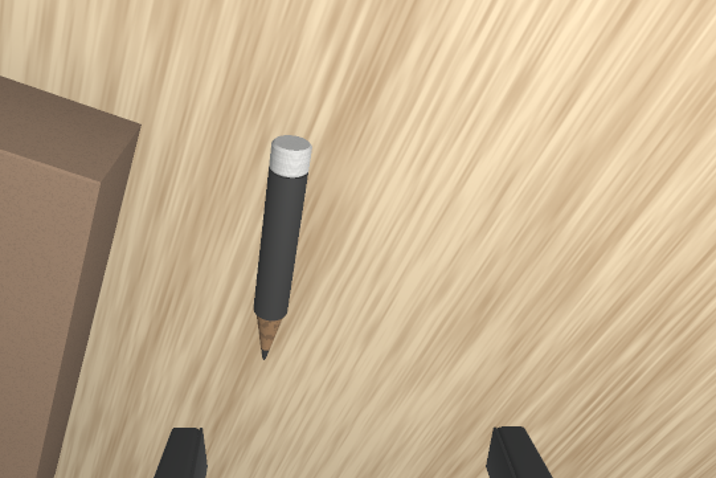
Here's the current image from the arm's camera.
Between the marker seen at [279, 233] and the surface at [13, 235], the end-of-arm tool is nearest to the marker seen at [279, 233].
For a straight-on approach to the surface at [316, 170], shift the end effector 0 cm to the left and 2 cm up.
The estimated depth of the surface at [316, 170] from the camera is 24 cm.
